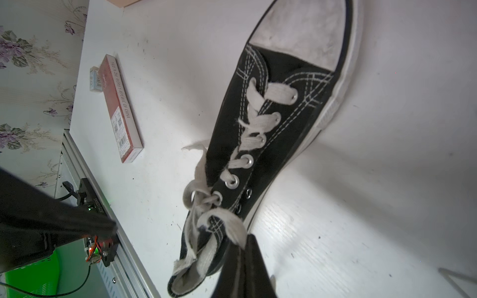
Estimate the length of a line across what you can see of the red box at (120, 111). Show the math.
Actual span ~ 19.5 cm
Edge pixels: (105, 55), (133, 159)
Span in the image = sqrt((133 - 105)**2 + (159 - 55)**2) = 108 px
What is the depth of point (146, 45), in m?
0.261
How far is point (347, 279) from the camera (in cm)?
12.5
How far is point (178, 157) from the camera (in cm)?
22.4
